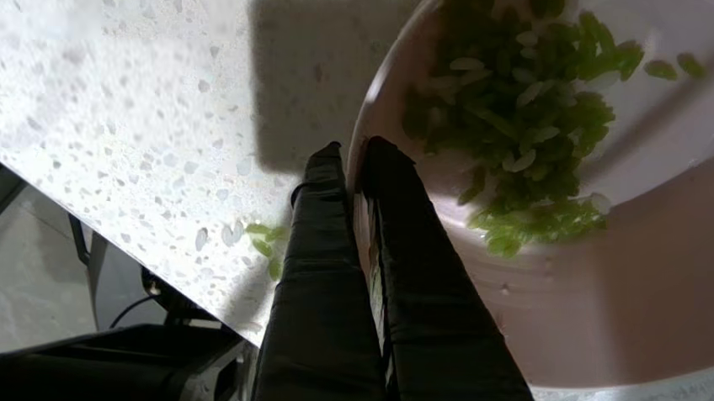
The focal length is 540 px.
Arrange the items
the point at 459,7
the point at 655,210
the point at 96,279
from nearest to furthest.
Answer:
1. the point at 459,7
2. the point at 655,210
3. the point at 96,279

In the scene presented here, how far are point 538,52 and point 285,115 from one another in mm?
71

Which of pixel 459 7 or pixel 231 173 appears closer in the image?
pixel 459 7

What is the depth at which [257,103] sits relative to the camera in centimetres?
15.4

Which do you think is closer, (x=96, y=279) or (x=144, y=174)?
(x=144, y=174)

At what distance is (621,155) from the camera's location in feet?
0.532

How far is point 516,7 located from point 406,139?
0.045 metres

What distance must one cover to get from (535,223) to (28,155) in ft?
0.527

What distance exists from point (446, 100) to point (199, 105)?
0.071m

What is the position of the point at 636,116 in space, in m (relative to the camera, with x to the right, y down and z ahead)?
(0.078, -0.024, 0.157)

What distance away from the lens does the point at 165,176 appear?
171 millimetres

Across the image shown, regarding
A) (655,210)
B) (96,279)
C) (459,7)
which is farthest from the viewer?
(96,279)

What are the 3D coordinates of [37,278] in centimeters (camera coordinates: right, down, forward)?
(-79.3, 19.5, 130.2)

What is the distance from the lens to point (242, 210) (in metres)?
0.177

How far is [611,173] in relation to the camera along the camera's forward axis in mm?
165

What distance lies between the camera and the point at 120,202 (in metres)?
0.178

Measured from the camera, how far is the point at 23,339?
143.3 centimetres

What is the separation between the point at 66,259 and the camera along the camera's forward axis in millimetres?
1262

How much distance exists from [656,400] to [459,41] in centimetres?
15.9

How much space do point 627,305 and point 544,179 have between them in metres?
0.041

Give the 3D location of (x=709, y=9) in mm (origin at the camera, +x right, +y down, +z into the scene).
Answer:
(89, -49, 142)

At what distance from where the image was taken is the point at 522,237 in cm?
17.0
